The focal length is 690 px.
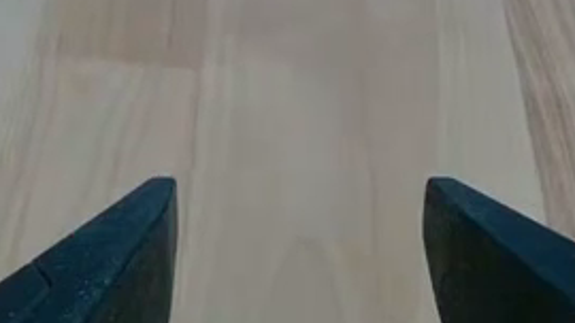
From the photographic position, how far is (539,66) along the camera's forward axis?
0.215 metres

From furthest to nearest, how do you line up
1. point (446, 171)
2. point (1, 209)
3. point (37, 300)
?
point (446, 171) → point (1, 209) → point (37, 300)

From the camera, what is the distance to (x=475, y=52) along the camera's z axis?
213 millimetres

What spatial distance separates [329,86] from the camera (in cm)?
19.7

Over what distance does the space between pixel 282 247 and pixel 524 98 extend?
0.290 ft

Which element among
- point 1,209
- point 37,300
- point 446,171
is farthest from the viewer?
point 446,171

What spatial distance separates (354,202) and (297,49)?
0.161 feet

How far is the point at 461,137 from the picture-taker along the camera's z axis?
0.198m

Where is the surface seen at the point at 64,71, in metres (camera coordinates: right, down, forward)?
(-0.061, -0.025, 0.184)

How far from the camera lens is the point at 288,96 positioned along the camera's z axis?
0.193 m

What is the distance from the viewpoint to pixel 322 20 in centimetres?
20.7

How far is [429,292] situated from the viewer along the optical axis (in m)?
0.176

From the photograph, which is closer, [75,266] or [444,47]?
[75,266]

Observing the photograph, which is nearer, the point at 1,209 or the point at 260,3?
the point at 1,209

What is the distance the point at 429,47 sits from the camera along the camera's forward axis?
0.688 ft

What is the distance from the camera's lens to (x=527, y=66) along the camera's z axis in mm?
214

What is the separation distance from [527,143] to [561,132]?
1.2 cm

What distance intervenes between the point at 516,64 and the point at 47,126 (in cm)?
13.8

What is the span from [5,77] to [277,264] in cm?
8.8

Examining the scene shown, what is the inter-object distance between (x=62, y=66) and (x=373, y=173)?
0.089 m

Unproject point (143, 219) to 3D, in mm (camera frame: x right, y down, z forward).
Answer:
(-19, 7, 88)

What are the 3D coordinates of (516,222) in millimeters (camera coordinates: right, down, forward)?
(29, 7, 92)
